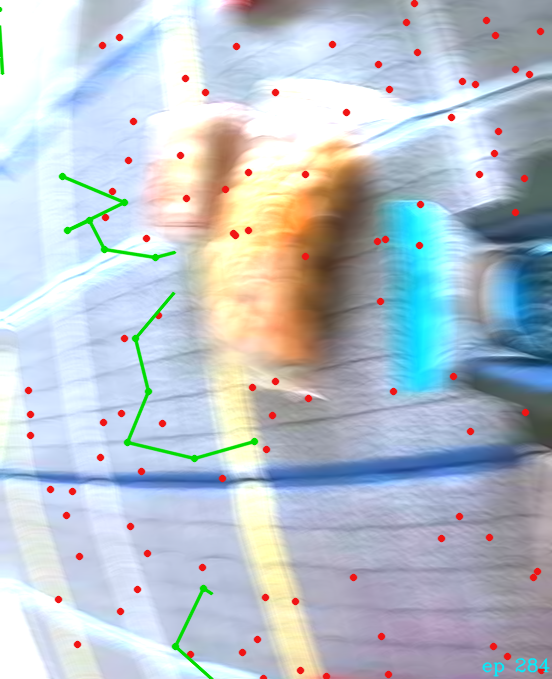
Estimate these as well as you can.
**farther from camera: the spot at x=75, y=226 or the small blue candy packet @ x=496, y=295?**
spot at x=75, y=226

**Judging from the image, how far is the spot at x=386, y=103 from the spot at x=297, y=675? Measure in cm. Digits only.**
22

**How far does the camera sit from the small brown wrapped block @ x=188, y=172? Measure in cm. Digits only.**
18

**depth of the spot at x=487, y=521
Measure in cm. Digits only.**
14

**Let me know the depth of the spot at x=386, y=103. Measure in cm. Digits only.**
15

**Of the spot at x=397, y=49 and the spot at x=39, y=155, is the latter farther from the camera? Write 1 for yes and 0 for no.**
1

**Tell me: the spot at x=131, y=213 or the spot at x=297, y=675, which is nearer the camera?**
spot at x=297, y=675

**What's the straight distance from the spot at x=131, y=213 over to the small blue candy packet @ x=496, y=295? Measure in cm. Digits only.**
18

